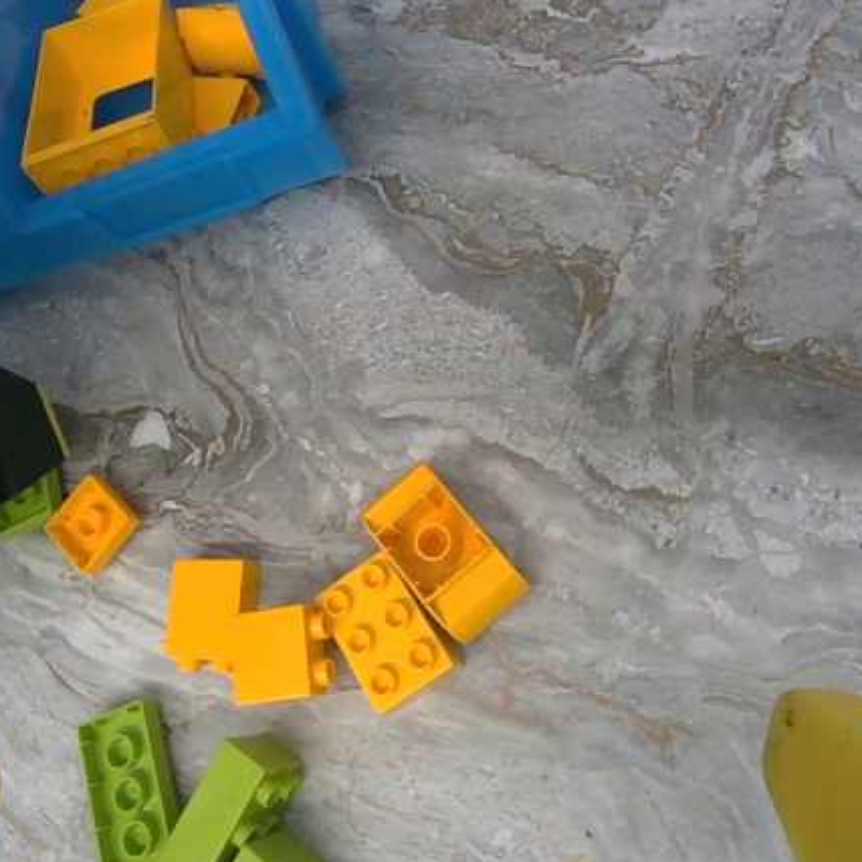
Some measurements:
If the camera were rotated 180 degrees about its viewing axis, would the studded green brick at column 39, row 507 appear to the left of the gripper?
No
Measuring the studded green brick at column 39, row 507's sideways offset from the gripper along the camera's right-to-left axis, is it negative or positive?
Positive
